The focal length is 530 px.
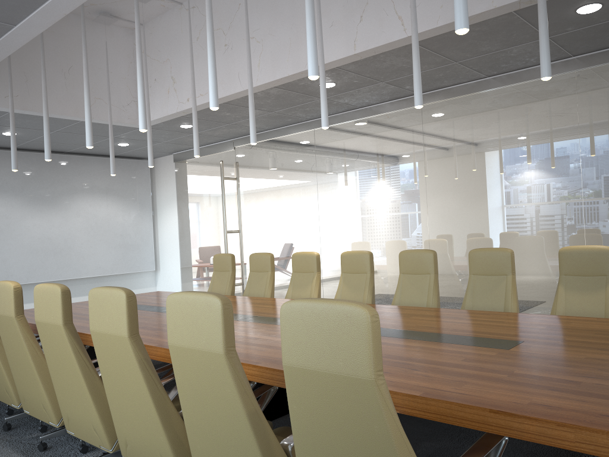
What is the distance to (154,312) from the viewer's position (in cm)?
555

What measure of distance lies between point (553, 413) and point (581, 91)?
5.13 m

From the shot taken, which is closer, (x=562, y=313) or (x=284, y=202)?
(x=562, y=313)

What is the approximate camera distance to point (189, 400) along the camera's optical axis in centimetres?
261

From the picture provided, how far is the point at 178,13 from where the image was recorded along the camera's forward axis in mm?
7552

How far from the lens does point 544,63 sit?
3657mm

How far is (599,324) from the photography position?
3722 millimetres

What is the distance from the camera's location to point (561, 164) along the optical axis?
624cm

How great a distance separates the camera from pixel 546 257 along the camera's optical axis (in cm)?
639

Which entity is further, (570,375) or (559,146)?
(559,146)

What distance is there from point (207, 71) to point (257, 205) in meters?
3.12

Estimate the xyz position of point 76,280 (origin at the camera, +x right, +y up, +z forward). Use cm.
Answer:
(-464, -106, 1073)

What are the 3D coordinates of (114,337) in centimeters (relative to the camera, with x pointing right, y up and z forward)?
(-106, -61, 294)

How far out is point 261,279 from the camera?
711 cm

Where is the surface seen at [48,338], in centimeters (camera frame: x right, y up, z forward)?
(-174, -75, 359)

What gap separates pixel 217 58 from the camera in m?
7.02

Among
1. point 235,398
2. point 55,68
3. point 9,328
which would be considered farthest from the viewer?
point 55,68

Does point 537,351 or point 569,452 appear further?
point 569,452

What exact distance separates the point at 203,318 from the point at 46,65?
21.1 ft

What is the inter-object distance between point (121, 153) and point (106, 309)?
28.8 ft

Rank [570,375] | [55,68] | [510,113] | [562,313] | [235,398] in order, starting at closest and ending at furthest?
[235,398] → [570,375] → [562,313] → [510,113] → [55,68]

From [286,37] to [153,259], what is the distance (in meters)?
7.14

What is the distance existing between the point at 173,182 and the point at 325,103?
7217 millimetres
